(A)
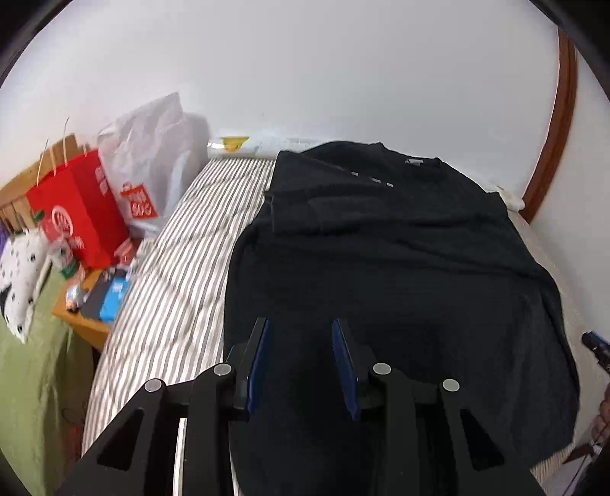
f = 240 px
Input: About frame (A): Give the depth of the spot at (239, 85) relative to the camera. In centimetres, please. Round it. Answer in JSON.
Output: {"estimate_cm": 37}
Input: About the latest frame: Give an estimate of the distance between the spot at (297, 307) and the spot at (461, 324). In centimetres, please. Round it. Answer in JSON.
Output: {"estimate_cm": 18}
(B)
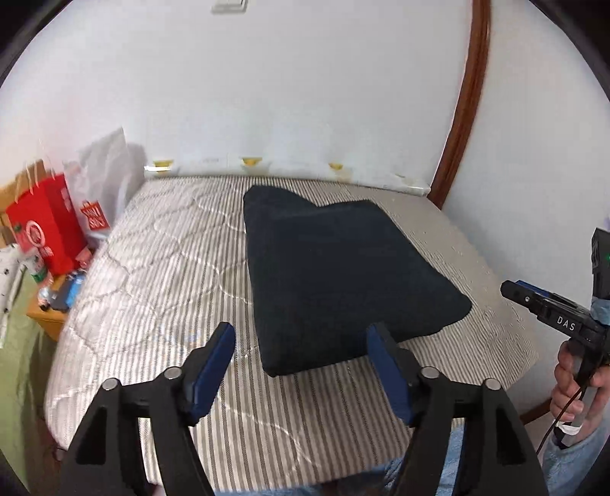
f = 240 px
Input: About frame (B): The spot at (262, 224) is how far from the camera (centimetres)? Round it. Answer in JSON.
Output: {"estimate_cm": 34}
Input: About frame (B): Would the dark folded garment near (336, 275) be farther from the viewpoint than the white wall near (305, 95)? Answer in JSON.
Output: {"estimate": false}
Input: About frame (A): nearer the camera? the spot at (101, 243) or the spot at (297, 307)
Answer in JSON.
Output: {"estimate": "spot at (297, 307)"}
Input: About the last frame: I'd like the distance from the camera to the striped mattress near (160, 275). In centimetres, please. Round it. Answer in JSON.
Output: {"estimate_cm": 30}
